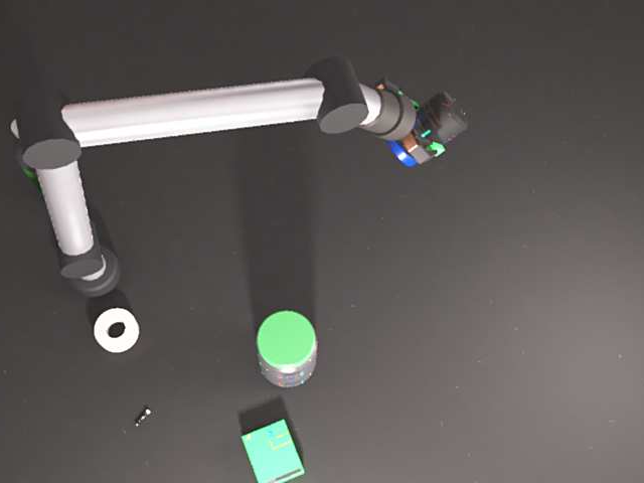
The distance from the camera to the jar at (x=434, y=124) comes out to 1.14 metres.
Of the box at (x=273, y=454) and point (x=640, y=188), the one farther from the camera is point (x=640, y=188).
Given point (x=250, y=264) and point (x=272, y=331), the farther one from the lens is point (x=250, y=264).
The box at (x=273, y=454) lies at a distance from the jar at (x=434, y=124) of about 0.53 metres.
